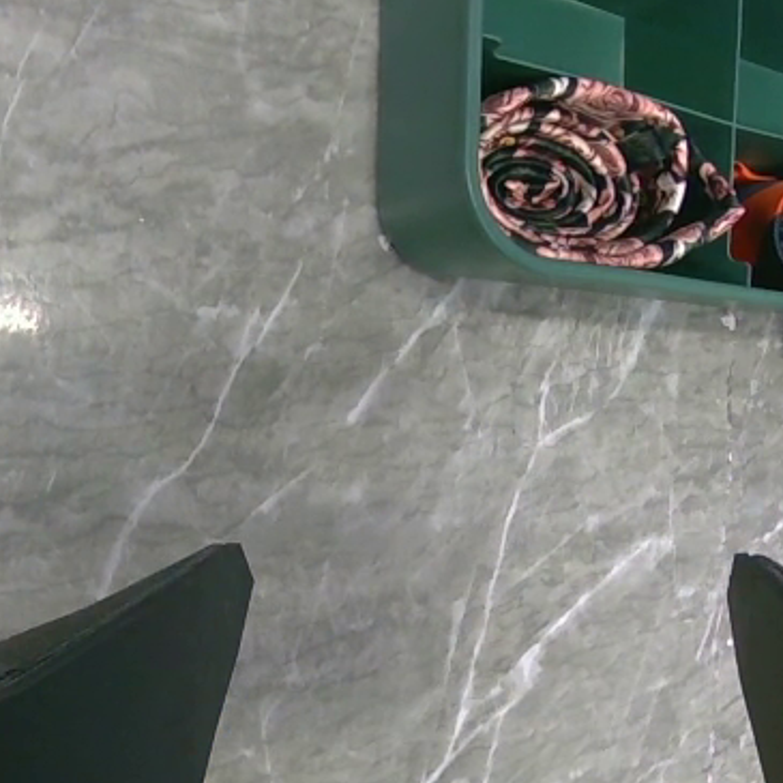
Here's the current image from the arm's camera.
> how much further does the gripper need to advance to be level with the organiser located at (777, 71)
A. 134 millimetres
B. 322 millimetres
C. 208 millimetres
B.
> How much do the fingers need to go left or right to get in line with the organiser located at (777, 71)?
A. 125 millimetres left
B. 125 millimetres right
B.
